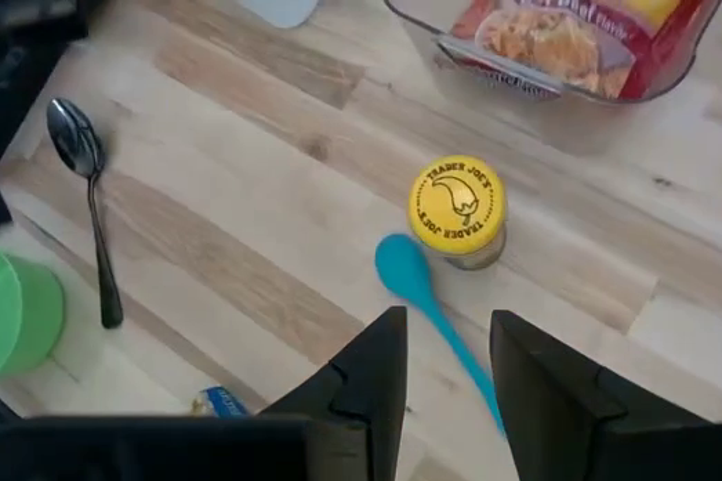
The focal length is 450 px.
1. How far from the tips of my gripper is the blue spoon?
(A) 36.4 cm
(B) 12.6 cm
(C) 7.4 cm
(D) 21.4 cm
D
2. pointing at the yellow lid: required horizontal and vertical move
right by 1.3 cm; up by 0.3 cm
3. How much more forward travel do the fingers need to be level with the yellow lid?
(A) 8.0 cm
(B) 11.6 cm
(C) 3.8 cm
(D) 5.5 cm
B
